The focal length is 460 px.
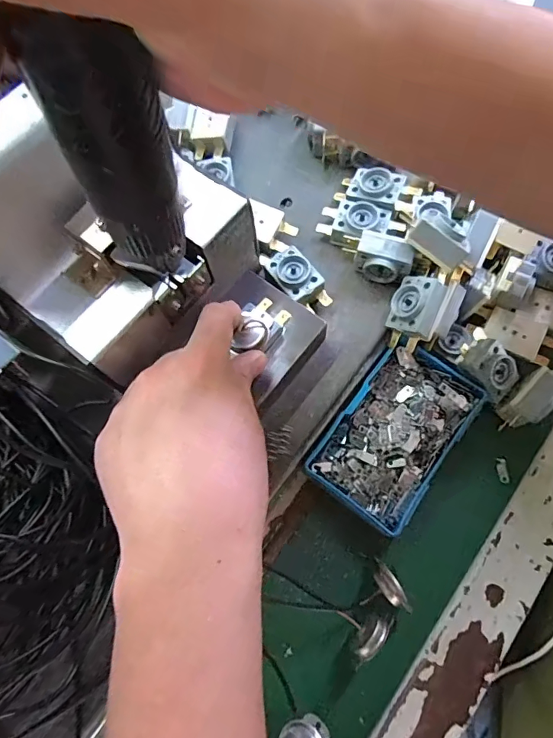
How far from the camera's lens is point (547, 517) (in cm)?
29.7

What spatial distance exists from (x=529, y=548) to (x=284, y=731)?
0.598 ft

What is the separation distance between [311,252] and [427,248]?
0.277 ft

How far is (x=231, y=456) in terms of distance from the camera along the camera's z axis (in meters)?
0.189

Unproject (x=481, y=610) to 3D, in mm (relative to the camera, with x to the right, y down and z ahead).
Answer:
(126, 149, 281)

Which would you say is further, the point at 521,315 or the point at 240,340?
the point at 521,315

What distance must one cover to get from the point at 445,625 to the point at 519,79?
0.933 feet

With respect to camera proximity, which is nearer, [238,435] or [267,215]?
[238,435]

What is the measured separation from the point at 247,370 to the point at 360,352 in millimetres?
90

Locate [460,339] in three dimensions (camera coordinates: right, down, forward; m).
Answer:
(0.131, -0.021, 0.324)

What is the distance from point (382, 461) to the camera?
0.303m

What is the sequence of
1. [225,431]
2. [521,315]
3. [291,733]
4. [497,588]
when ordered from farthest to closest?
[521,315] > [497,588] > [291,733] > [225,431]

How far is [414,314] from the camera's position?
0.295 metres

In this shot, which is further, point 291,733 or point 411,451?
point 411,451

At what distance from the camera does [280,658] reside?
0.278m

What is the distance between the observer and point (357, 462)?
0.995ft

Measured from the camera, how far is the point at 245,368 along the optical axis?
0.842ft

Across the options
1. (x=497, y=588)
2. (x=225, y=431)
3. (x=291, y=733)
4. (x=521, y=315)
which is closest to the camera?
(x=225, y=431)

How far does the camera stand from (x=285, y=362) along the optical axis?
28.2 centimetres

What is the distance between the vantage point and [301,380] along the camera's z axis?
0.303 metres

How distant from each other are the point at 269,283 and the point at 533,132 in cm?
16.6

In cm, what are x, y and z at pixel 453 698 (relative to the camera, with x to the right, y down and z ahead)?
(10.4, 19.3, 26.7)

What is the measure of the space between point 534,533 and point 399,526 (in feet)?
0.309
